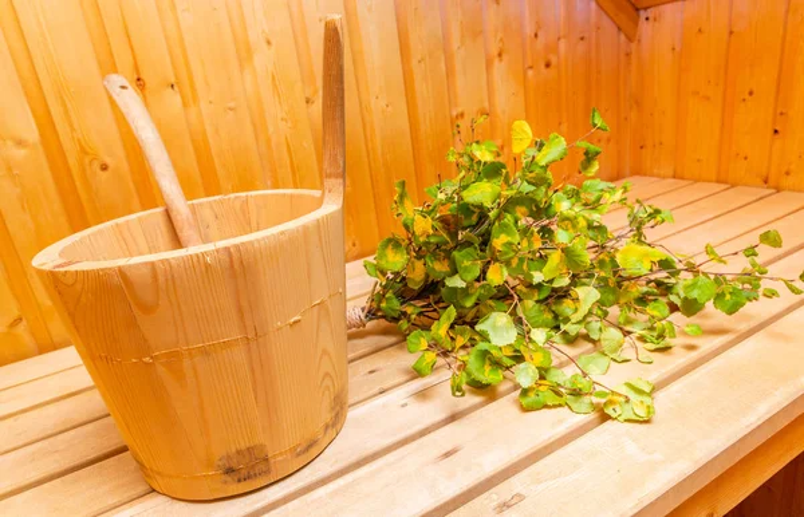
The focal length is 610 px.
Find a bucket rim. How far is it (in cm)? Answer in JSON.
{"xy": [66, 264], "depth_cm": 45.5}
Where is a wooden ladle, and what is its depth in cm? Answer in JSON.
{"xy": [156, 158], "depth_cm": 61.5}
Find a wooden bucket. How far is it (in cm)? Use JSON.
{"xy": [215, 331], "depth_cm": 46.0}
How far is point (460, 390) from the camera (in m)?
0.606
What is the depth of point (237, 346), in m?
0.468
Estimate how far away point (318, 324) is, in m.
0.515
